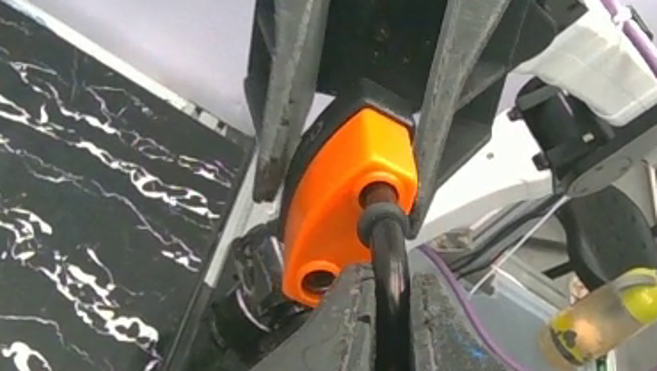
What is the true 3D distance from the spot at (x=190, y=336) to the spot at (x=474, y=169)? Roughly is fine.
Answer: 0.29 m
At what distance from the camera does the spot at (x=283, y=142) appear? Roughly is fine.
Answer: 0.20 m
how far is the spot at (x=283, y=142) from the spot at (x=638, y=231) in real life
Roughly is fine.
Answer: 1.67 m
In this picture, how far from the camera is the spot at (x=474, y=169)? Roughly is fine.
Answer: 0.59 m
